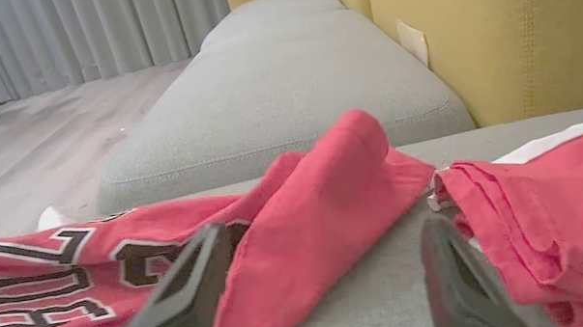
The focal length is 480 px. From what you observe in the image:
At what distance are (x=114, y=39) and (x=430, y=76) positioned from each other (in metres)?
3.501

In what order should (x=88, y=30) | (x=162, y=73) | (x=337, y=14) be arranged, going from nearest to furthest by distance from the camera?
(x=337, y=14)
(x=162, y=73)
(x=88, y=30)

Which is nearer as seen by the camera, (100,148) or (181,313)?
(181,313)

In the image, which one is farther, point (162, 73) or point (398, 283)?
point (162, 73)

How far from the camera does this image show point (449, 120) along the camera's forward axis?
651 mm

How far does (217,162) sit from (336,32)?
62.7 cm

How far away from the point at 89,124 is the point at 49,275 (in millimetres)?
2449

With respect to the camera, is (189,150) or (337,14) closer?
(189,150)

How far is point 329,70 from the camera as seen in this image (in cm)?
82.7

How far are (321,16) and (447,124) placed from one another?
89.4 centimetres

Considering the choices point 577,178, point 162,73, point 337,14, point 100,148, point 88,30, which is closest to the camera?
point 577,178

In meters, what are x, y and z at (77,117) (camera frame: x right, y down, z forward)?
(-1.206, -0.259, 2.784)

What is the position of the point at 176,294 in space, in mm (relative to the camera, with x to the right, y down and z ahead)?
(-21, 24, 87)

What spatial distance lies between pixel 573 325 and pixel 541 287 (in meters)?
0.023

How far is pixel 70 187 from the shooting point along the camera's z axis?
1723 mm

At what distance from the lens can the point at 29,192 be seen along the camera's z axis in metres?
1.770

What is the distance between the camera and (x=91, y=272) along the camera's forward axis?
27.6cm

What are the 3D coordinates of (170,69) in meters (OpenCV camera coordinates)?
(-0.857, -0.664, 3.504)

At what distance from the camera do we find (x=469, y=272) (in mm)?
88

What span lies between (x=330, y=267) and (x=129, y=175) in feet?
1.616

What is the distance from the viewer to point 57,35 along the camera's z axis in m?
3.771

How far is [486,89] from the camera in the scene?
0.640 meters

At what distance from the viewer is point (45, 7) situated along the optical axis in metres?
3.695
